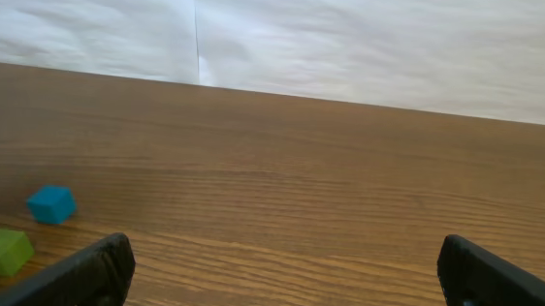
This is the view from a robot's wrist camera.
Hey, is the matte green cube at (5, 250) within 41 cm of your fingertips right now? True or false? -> True.
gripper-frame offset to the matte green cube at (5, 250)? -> Left 0.228 m, down 0.116 m, forward 0.110 m.
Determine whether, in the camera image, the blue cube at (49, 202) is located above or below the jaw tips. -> Above.
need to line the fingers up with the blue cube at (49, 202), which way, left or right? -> Left.
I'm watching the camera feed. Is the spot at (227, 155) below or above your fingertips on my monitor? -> Above.
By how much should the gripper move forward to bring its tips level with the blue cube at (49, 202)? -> 0.169 m.
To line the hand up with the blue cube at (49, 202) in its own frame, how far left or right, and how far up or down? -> Left 0.232 m, down 0.114 m.
